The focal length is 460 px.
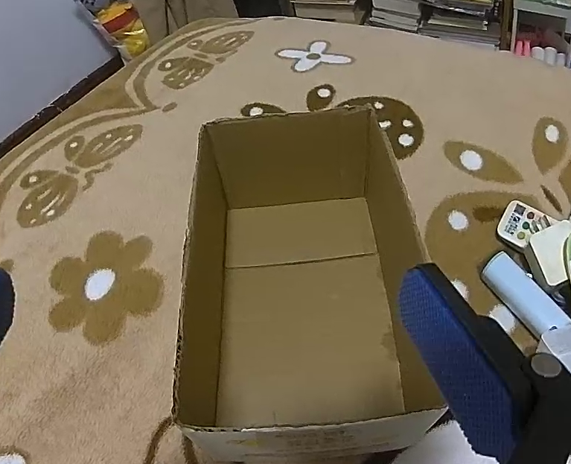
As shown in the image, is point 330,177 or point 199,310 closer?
point 199,310

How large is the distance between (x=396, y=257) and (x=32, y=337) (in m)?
0.314

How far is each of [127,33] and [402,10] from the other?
847 mm

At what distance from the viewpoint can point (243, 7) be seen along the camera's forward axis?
52.65 inches

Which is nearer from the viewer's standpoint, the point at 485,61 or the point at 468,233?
the point at 468,233

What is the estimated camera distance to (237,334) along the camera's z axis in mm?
364

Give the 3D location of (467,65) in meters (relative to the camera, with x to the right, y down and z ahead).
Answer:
(0.262, -0.215, 0.576)

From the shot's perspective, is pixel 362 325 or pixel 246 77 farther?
pixel 246 77

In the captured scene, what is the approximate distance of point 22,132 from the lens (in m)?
1.233

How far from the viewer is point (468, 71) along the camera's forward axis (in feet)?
1.863

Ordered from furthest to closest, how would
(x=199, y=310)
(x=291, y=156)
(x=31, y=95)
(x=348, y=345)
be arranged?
(x=31, y=95), (x=291, y=156), (x=348, y=345), (x=199, y=310)

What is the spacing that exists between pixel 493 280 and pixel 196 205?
9.81 inches

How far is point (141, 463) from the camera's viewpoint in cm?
29.5

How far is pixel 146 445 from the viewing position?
30.5cm

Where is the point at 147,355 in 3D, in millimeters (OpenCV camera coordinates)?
(-107, 104, 353)

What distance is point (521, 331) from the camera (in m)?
0.340

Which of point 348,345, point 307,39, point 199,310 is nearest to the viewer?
point 199,310

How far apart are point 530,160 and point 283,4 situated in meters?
1.097

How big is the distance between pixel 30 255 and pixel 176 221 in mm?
159

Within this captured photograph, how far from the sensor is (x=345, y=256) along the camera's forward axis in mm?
403

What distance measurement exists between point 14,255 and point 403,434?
0.404m

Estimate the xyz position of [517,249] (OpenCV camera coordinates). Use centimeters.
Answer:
(21.2, 2.6, 38.4)

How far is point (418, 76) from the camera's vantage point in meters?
0.566
